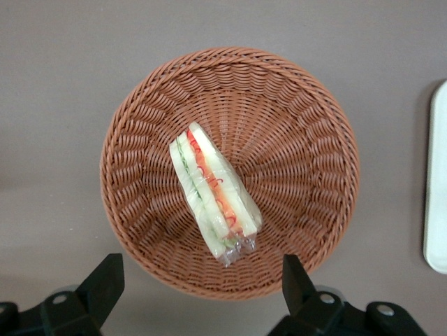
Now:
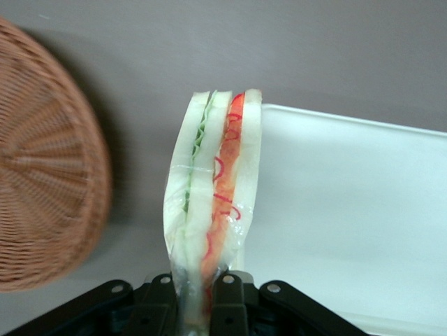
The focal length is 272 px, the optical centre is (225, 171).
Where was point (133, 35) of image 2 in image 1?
[333, 48]
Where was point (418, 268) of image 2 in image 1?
out of view
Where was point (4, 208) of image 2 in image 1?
hidden
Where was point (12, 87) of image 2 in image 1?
[245, 114]
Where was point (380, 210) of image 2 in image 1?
out of view
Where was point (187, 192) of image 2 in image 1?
out of view
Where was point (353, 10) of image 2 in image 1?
out of view
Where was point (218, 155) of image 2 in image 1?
out of view
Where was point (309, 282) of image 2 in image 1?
out of view
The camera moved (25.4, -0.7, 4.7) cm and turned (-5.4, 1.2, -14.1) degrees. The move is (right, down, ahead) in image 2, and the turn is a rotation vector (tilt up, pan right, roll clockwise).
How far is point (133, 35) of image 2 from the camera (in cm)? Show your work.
Same point in image 1: (333, 48)
Lens distortion: small
With the camera's turn undone = (333, 48) rotated by (5.4, -1.2, 14.1) degrees = (362, 48)
Parallax in x = 362 - 133 = 229 px
Pixels from centre = 362 - 225 = 137 px
Depth = (focal length · move right - pixels from centre · move ahead) / parallax = (272 · 25.4 - 137 · 4.7) / 229 = (6908.8 - 643.9) / 229 = 6264.9 / 229 = 27.4 cm
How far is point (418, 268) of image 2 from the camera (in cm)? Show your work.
Same point in image 1: out of view, so can't triangulate
Estimated depth ≈ 32.9 cm
